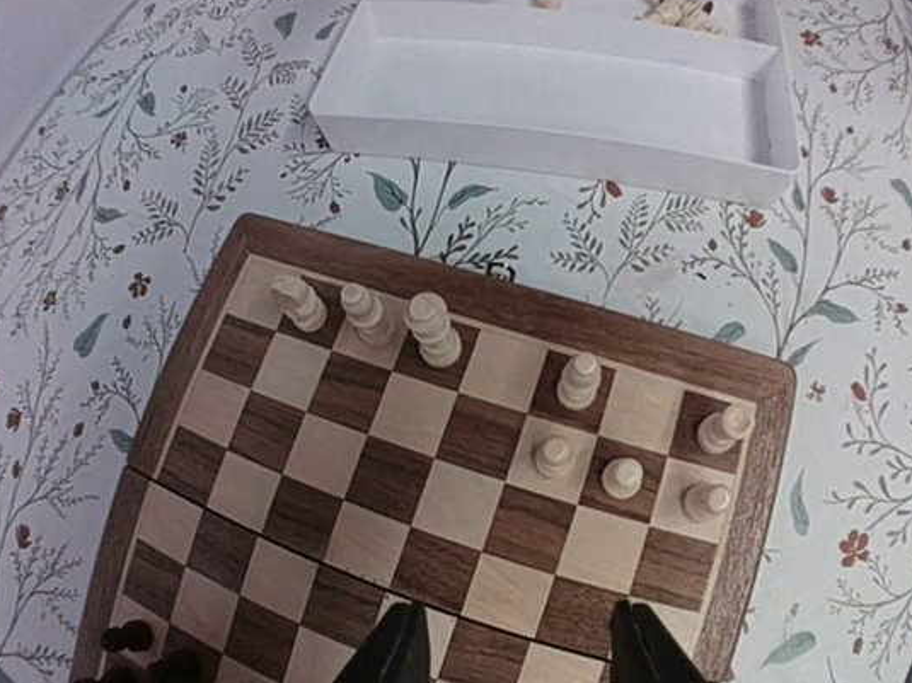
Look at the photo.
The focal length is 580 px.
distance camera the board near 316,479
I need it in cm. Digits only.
23.1

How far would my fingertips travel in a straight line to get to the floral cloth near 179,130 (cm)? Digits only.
38.2

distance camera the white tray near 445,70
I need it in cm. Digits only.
33.3

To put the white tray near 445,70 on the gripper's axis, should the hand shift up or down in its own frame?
up

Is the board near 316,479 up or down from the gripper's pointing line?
down

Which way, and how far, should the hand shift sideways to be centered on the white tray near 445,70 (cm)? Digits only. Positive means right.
-4.7

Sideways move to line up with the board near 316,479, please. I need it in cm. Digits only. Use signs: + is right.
-8.6

